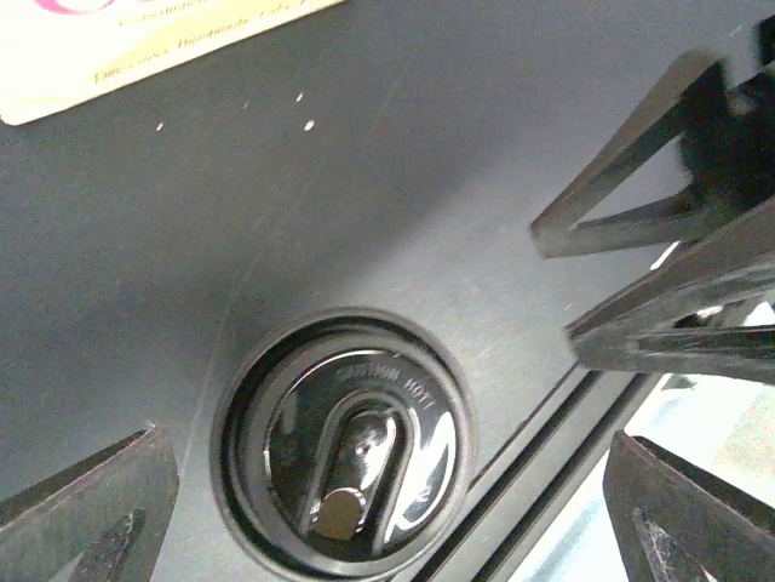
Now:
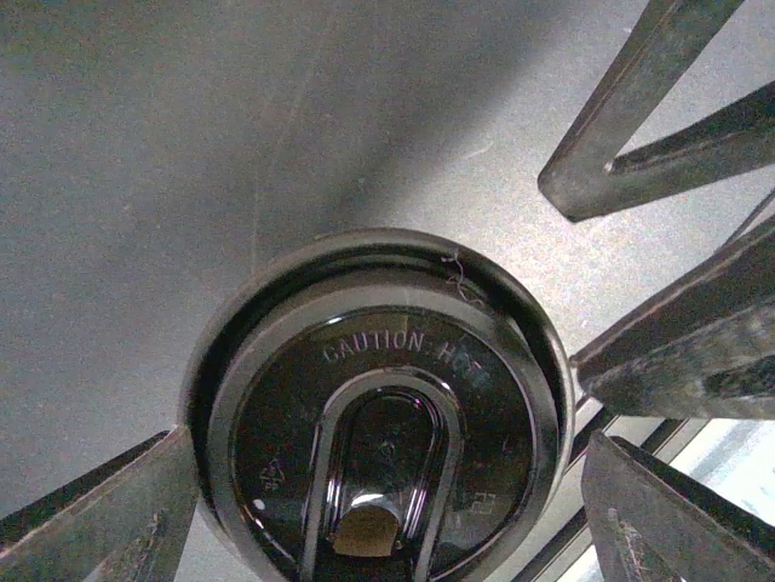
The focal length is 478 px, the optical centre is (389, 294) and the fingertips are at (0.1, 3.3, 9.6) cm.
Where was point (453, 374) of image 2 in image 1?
[415, 398]
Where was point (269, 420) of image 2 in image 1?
[294, 416]
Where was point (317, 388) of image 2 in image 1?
[331, 397]
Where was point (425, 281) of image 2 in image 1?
[403, 339]
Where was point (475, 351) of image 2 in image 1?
[429, 385]
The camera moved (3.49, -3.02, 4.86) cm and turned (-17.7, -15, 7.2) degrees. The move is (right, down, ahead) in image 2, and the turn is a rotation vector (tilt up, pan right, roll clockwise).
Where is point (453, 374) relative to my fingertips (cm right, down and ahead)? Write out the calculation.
Same point in image 1: (415, 398)
Lens distortion: small
With the camera's turn undone = (415, 398) rotated by (17.7, 15, -7.2) degrees = (548, 237)
Shift in y = 237 - 374 = -137 px
Pixels from centre = 237 - 294 = -57 px
Depth = (focal length * move down - pixels from centre * move ahead) / shift = (478 * (-3.02) - (-57) * 4.86) / (-137) = (-1443.56 - (-277.02)) / (-137) = -1166.54 / (-137) = 8.5 cm
Right of the camera = (x - centre x) * depth / focal length = (453 - 389) * 8.5 / 478 = 1.1 cm
Down from the camera = (y - centre y) * depth / focal length = (374 - 294) * 8.5 / 478 = 1.4 cm
Offset = (right, down, depth) - fingertips = (1.1, 1.4, 8.5) - (0.1, 3.3, 9.6) = (1.0, -1.9, -1.1) cm
Between the fingers? no
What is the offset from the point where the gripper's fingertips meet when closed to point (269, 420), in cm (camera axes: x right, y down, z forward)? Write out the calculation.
Same point in image 1: (294, 416)
Lens distortion: small
With the camera's turn undone = (294, 416) rotated by (17.7, 15, -7.2) degrees = (428, 267)
Shift in x = 428 - 269 = 159 px
Pixels from centre = 428 - 389 = 39 px
Depth = (focal length * move right - pixels from centre * move ahead) / shift = (478 * 3.49 - 39 * 4.86) / 159 = (1668.22 - 189.54) / 159 = 1478.68 / 159 = 9.3 cm
Right of the camera = (x - centre x) * depth / focal length = (269 - 389) * 9.3 / 478 = -2.3 cm
Down from the camera = (y - centre y) * depth / focal length = (420 - 294) * 9.3 / 478 = 2.5 cm
Offset = (right, down, depth) - fingertips = (-2.3, 2.5, 9.3) - (0.1, 3.3, 9.6) = (-2.4, -0.8, -0.3) cm
Between the fingers? maybe
